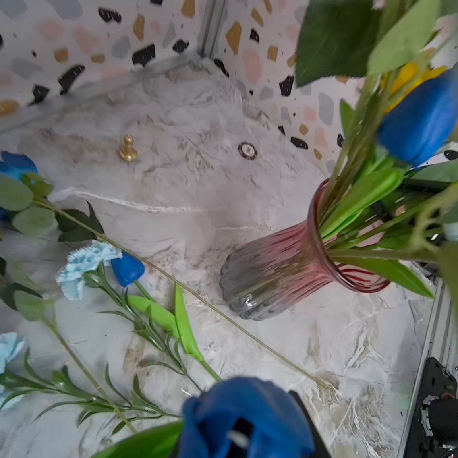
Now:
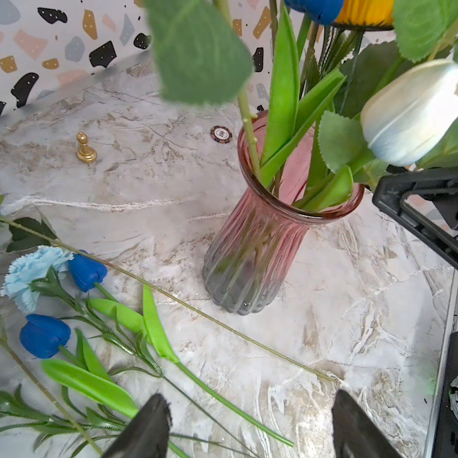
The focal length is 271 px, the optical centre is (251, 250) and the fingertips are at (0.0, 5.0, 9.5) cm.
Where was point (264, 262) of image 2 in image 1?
[285, 282]
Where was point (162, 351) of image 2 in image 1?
[189, 349]
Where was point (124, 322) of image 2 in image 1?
[157, 319]
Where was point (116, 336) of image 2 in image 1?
[149, 332]
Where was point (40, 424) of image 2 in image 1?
[87, 402]
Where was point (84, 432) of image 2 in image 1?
[121, 413]
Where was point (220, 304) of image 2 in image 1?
[240, 310]
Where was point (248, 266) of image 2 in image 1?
[271, 283]
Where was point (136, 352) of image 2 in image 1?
[165, 349]
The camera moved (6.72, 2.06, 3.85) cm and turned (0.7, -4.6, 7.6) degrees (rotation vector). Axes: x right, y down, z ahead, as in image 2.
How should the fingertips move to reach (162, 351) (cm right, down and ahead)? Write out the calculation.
Same point in image 1: (189, 349)
Lens distortion: small
With the camera's turn undone = (189, 349) rotated by (-0.7, 4.6, -7.6) degrees = (225, 357)
Parallax in x = 225 − 162 = 63 px
Pixels from centre = 225 − 251 = -26 px
Depth = (focal length × move right − pixels from centre × move ahead) ÷ parallax = (271 × 6.72 − (-26) × 3.85) ÷ 63 = (1821.12 − (-100.1)) ÷ 63 = 1921.22 ÷ 63 = 30.5 cm
Right of the camera ≈ -10.0 cm
Down from the camera ≈ 10.6 cm
Offset = (right, down, depth) − fingertips = (-10.0, 10.6, 30.5) − (0.0, 5.0, 9.5) = (-10.0, 5.6, 21.0) cm
Between the fingers? no
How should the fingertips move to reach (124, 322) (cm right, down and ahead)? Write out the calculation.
Same point in image 1: (157, 319)
Lens distortion: small
With the camera's turn undone = (157, 319) rotated by (-0.7, 4.6, -7.6) degrees = (190, 331)
Parallax in x = 190 − 124 = 66 px
Pixels from centre = 190 − 251 = -61 px
Depth = (focal length × move right − pixels from centre × move ahead) ÷ parallax = (271 × 6.72 − (-61) × 3.85) ÷ 66 = (1821.12 − (-234.85)) ÷ 66 = 2055.97 ÷ 66 = 31.2 cm
Right of the camera ≈ -14.6 cm
Down from the camera ≈ 7.7 cm
Offset = (right, down, depth) − fingertips = (-14.6, 7.7, 31.2) − (0.0, 5.0, 9.5) = (-14.6, 2.7, 21.7) cm
Between the fingers? no
